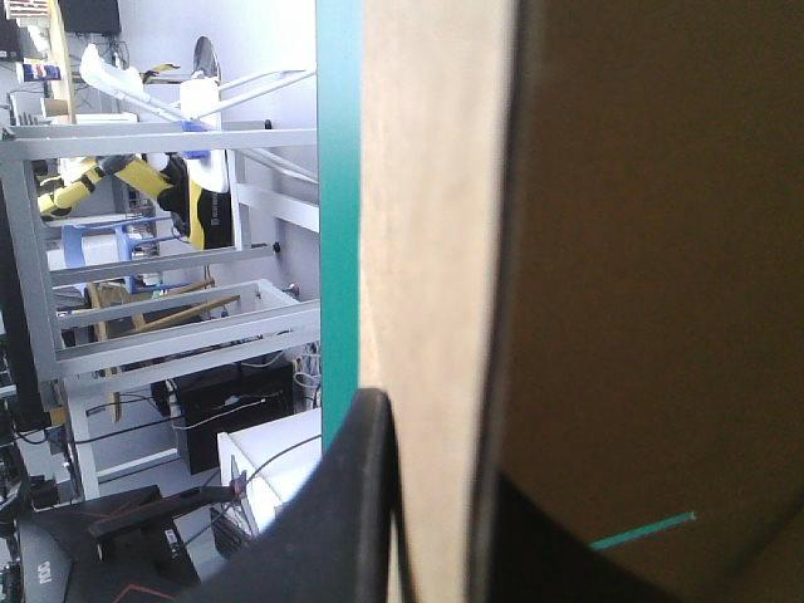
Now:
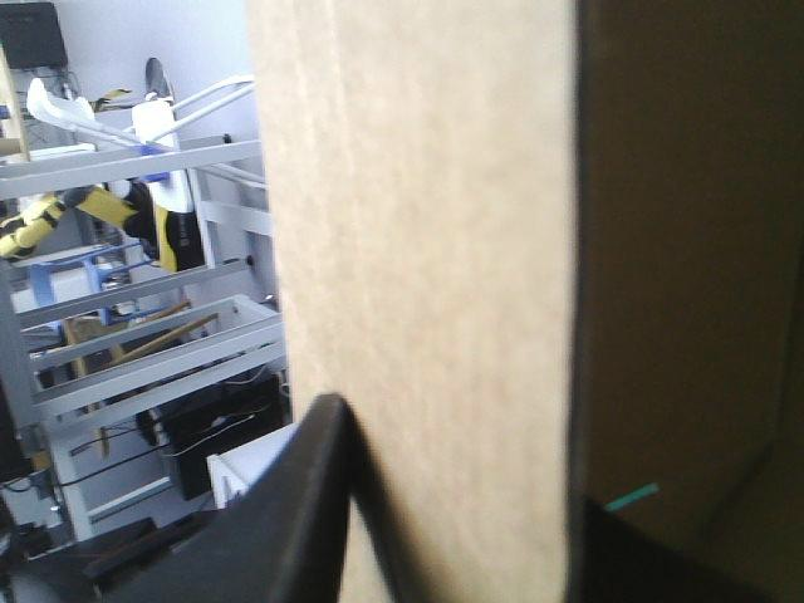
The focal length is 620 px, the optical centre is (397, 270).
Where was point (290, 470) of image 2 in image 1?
on the gripper
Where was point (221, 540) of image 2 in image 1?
on the gripper
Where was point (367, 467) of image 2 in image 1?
on the gripper
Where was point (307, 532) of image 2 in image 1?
on the gripper
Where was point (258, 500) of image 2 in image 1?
on the gripper
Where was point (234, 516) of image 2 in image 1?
on the gripper
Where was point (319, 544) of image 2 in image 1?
on the gripper
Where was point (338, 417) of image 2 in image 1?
on the gripper
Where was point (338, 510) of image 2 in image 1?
on the gripper
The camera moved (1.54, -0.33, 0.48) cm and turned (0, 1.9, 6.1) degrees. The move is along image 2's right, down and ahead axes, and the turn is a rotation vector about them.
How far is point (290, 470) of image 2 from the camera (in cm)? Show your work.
Same point in image 1: it moves with the camera, so can't triangulate
Depth by eye: about 8.7 cm
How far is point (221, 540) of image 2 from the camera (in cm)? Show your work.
Same point in image 1: it moves with the camera, so can't triangulate
Depth by eye: about 7.1 cm
